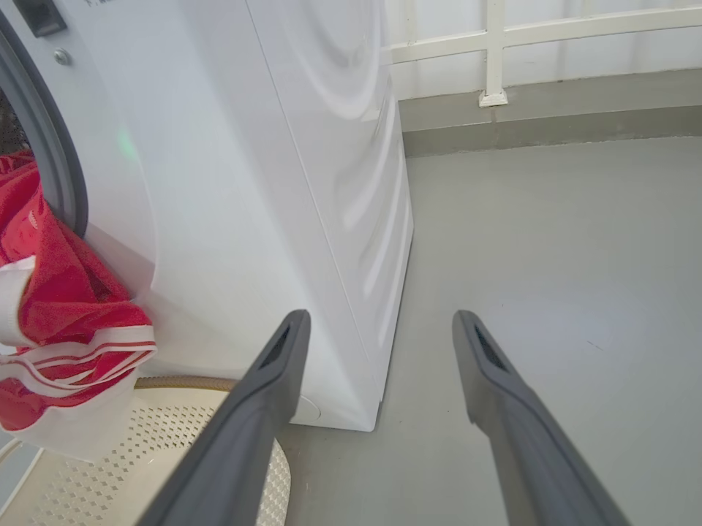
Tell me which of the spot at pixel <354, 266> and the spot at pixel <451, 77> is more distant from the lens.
spot at pixel <451, 77>

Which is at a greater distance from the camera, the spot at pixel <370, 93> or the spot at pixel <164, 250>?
spot at pixel <370, 93>

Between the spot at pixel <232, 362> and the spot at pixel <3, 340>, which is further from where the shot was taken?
spot at pixel <232, 362>

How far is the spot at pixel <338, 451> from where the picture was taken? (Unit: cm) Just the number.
44.4

